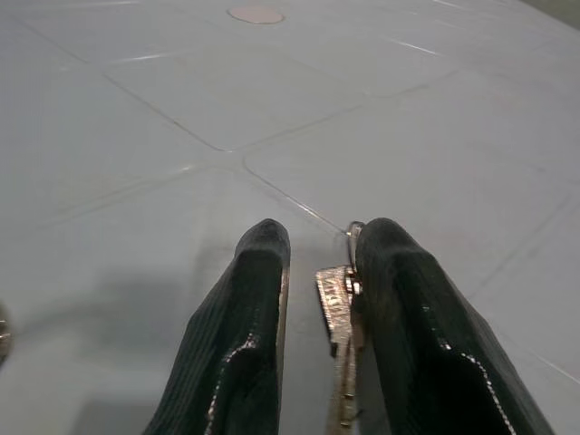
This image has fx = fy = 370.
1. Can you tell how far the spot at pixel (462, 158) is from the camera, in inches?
About 7.1 inches
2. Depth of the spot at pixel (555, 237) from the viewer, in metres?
About 0.144 metres
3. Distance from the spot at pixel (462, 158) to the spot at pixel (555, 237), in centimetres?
About 5.6 centimetres
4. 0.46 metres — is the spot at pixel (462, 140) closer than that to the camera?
Yes
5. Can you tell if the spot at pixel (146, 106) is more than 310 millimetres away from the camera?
No
